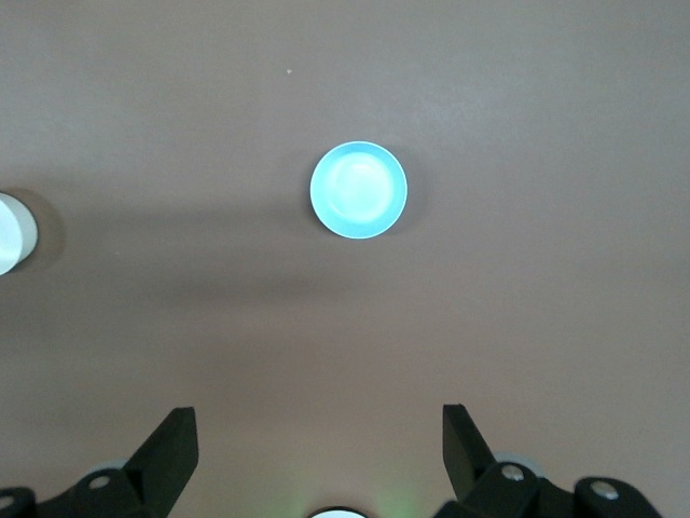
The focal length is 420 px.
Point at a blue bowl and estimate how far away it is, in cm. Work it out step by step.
Location: (358, 180)
Endpoints: (359, 141), (359, 237)
Size in pixels = 237 - 141 = 96 px
Physical size ≈ 12.1 cm
Distance = focal length · physical size / size in pixels = 420 · 12.1 / 96 = 52.9 cm
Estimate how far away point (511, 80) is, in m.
0.518
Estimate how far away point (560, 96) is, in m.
0.521
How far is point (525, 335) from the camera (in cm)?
60.1
